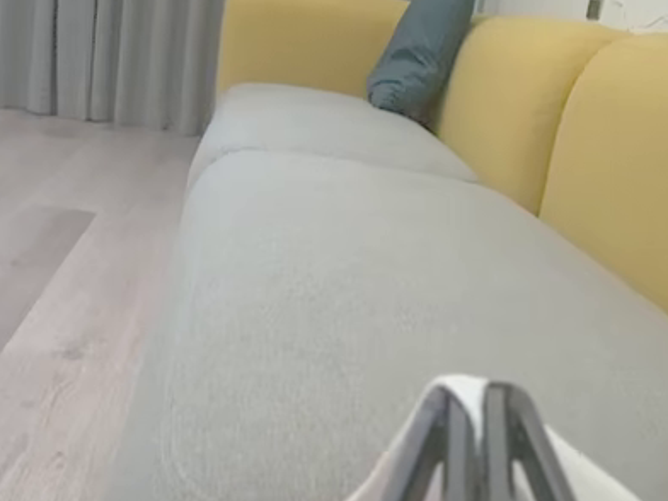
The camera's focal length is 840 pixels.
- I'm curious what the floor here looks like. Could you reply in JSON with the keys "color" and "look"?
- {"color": "light greyish-beige", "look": "wood planks"}
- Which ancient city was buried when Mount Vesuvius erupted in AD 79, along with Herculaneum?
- Pompeii
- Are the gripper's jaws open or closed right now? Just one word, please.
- Closed
- In this image, is the teal pillow seen at 418,45 over 1 m away from the camera? Return a boolean.
- true
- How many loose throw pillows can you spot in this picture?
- There is one throw pillow in view.
